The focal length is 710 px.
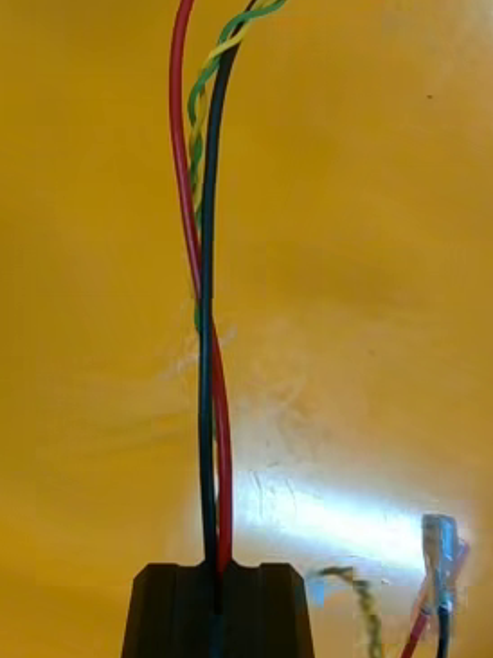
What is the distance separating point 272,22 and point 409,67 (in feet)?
0.103

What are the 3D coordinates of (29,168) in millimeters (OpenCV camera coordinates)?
(-49, -36, 155)

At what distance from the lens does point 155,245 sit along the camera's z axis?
166 mm

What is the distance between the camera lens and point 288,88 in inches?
5.89

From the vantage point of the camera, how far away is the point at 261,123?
15.3cm

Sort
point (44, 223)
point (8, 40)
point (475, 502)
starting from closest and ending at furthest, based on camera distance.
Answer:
point (8, 40) < point (44, 223) < point (475, 502)

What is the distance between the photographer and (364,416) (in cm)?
19.4

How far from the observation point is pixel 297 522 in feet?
0.694

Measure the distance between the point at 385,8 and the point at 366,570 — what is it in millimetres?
160

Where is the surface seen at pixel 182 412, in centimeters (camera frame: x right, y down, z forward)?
(-1.7, 2.1, 19.0)

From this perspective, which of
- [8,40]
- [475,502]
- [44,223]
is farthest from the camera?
[475,502]

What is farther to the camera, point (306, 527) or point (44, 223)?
point (306, 527)

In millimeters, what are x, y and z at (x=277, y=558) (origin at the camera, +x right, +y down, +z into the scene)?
(9, 66, 218)

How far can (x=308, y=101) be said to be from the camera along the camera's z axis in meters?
0.151

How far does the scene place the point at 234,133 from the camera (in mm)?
154

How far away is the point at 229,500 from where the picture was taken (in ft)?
0.674

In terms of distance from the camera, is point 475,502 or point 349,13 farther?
point 475,502

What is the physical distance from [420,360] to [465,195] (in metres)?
0.045

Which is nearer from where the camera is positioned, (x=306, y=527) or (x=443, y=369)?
(x=443, y=369)

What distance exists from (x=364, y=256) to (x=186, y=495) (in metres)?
0.085

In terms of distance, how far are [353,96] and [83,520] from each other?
0.450 feet

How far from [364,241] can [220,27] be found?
0.060 meters

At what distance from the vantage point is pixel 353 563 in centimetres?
22.1
